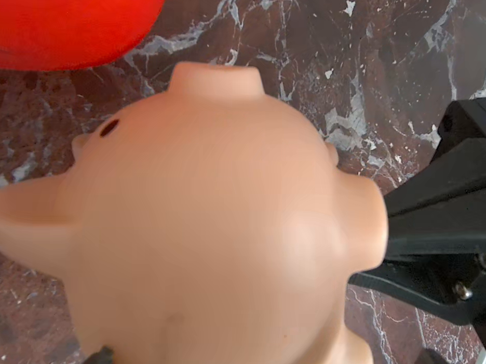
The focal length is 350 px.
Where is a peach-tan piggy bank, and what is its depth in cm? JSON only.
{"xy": [204, 230], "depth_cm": 8.4}
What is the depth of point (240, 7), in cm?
20.2
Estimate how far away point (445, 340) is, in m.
0.300
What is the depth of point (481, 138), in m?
0.140
